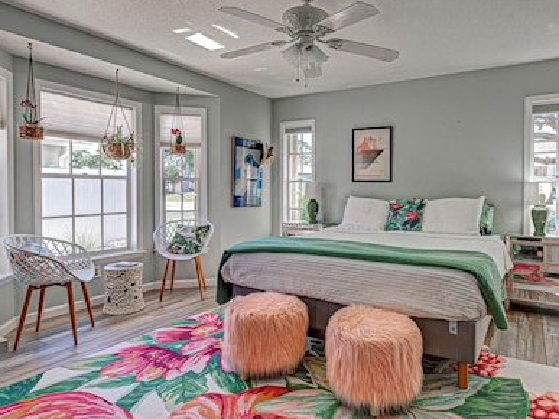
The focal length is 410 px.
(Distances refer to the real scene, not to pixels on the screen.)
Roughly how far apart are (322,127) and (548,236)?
3.04 metres

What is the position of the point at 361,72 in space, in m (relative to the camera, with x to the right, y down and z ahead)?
(0.96, -1.56, 4.72)

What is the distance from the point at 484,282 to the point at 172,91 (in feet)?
13.2

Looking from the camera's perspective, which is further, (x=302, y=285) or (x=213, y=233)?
(x=213, y=233)

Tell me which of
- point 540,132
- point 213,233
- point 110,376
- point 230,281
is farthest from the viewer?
point 213,233

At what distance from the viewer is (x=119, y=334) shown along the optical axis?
137 inches

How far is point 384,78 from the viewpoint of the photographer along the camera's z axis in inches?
195

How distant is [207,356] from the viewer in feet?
9.72

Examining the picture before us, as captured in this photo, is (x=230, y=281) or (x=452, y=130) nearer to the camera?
(x=230, y=281)

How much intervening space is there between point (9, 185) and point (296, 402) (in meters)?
3.10

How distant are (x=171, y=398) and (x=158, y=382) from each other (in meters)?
0.24

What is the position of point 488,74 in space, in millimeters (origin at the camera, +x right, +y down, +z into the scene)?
(2337, -1497, 4478)

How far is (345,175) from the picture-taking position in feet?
18.1

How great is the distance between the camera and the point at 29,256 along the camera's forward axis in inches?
125

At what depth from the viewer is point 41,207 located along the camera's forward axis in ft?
13.1

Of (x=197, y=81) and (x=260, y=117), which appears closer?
(x=197, y=81)

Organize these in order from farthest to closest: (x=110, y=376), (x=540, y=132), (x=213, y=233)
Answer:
(x=213, y=233) → (x=540, y=132) → (x=110, y=376)

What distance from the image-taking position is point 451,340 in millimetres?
2318

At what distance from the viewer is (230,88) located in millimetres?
5332

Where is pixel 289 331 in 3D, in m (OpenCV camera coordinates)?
(0.07, 0.76, 2.54)

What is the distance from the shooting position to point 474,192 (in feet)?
15.0

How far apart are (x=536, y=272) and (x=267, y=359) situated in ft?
9.47

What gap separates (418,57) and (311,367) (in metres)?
3.16
